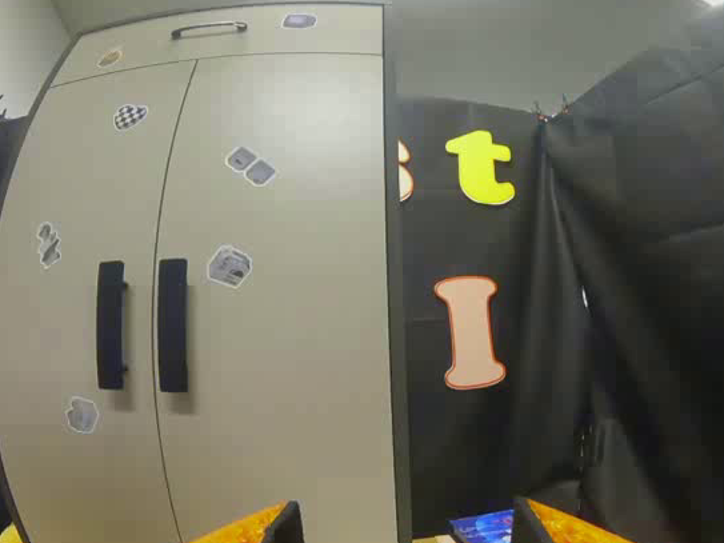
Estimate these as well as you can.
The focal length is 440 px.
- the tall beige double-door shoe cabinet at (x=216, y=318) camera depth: 42.7 cm
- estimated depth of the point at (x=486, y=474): 103.4 cm
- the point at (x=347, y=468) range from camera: 40.5 cm
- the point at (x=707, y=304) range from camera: 63.1 cm
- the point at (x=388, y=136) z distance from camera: 48.7 cm
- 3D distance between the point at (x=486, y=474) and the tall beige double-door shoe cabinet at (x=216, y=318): 97.7 cm
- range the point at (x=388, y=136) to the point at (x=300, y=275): 21.2 cm
